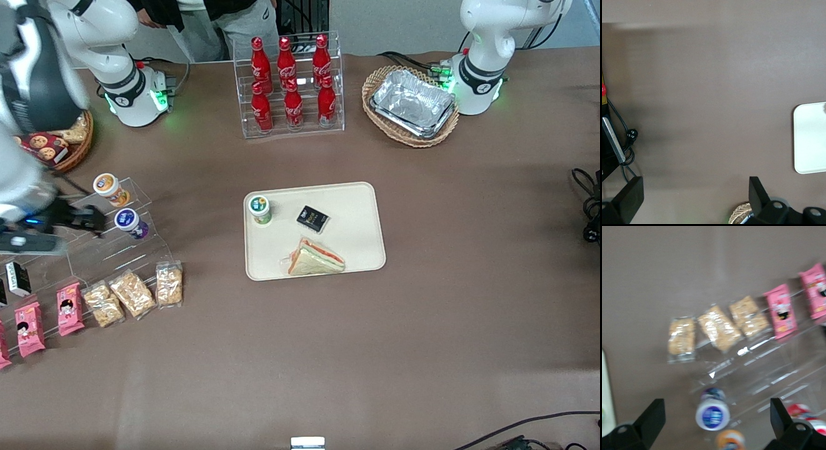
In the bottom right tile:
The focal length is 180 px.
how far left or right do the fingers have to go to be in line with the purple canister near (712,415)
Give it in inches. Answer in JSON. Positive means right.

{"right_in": -0.9}

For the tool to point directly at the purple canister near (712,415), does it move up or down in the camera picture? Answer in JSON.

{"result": "down"}

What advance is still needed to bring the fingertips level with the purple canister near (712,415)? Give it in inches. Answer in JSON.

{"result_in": 6.4}

